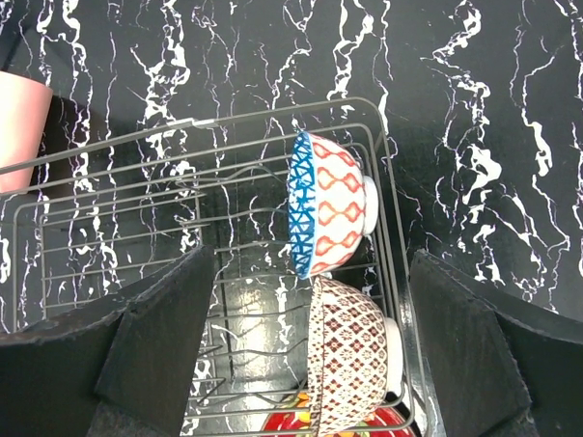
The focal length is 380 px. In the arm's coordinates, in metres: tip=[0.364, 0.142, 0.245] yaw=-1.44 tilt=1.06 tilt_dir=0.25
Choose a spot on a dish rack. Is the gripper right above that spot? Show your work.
Dish rack: at (89, 233)
Going straight down, the gripper lands at: (361, 269)
Gap right in the picture ≈ -0.311 m
Gap up in the picture ≈ 0.043 m
Picture right, in the arm's axes = (cos(yaw), sin(yaw)) = (cos(-1.44), sin(-1.44)) = (0.130, -0.991)
Picture up, in the arm's axes = (-sin(yaw), cos(yaw)) = (0.991, 0.130)
Move = gap right · picture right + gap up · picture up = -0.311 · (0.130, -0.991) + 0.043 · (0.991, 0.130) = (0.002, 0.314) m
New position = tip + move = (0.364, 0.142) + (0.002, 0.314) = (0.366, 0.456) m
Distance to move = √(0.002² + 0.314²) = 0.314 m
Lined up (within 0.02 m)? 0.314 ≥ 0.02, so no
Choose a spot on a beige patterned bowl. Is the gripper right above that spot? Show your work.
Beige patterned bowl: at (352, 340)
Going straight down, the gripper lands at: (361, 269)
Gap right in the picture ≈ 0.005 m, after correcting for the viewing angle (in raw pixels, the point is left of the landing spot)
Gap up in the picture ≈ -0.048 m
Picture right, in the arm's axes = (cos(yaw), sin(yaw)) = (cos(-1.44), sin(-1.44)) = (0.130, -0.991)
Picture up, in the arm's axes = (-sin(yaw), cos(yaw)) = (0.991, 0.130)
Move = gap right · picture right + gap up · picture up = 0.005 · (0.130, -0.991) + (-0.048) · (0.991, 0.130) = (-0.047, -0.011) m
New position = tip + move = (0.364, 0.142) + (-0.047, -0.011) = (0.317, 0.131) m
Distance to move = √((-0.047)² + (-0.011)²) = 0.048 m
Lined up (within 0.02 m)? 0.048 ≥ 0.02, so no
